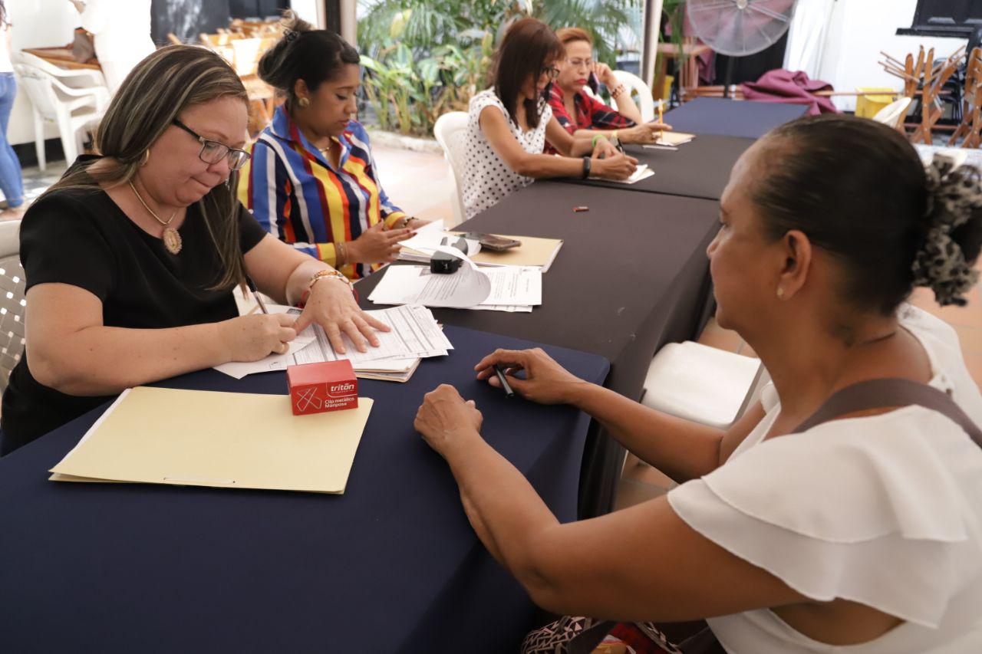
Question: Which sits closer to the camera, the manila folder near (216,442) or the black-framed eyeglasses near (216,149), in this frame? Tell me briefly.
Answer: The manila folder sits closer.

Question: Compute the real length of the manila folder near (216,442). Measure in feet. Tell me briefly.
Answer: Looks like 1.2 feet.

